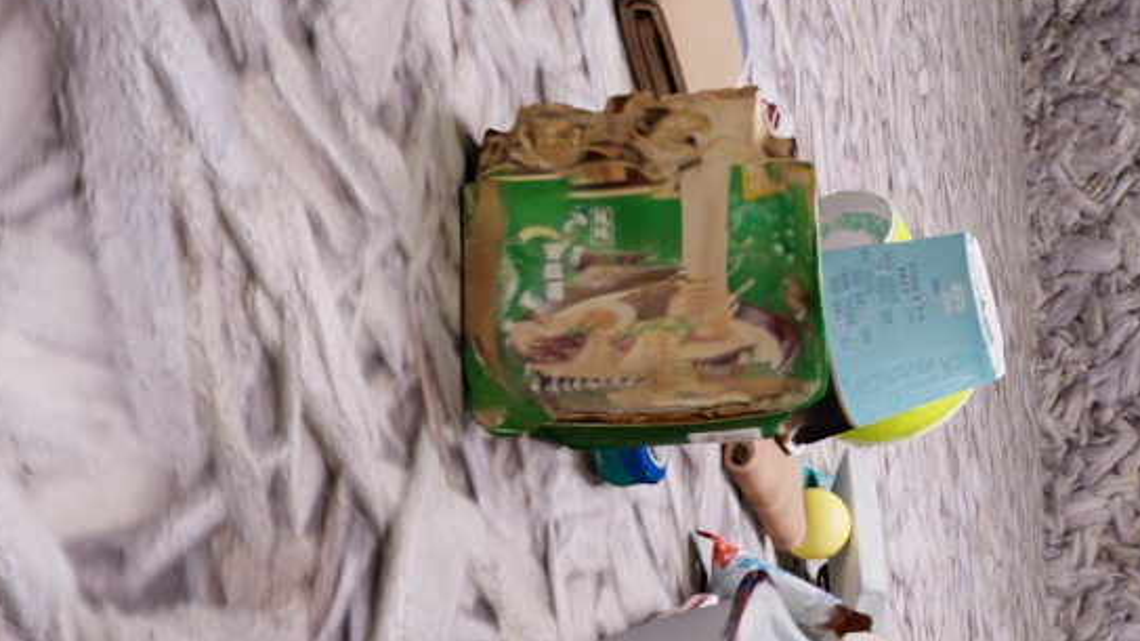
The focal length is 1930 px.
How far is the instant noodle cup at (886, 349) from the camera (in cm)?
101.9
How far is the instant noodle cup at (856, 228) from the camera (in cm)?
114.4
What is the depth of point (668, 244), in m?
0.63
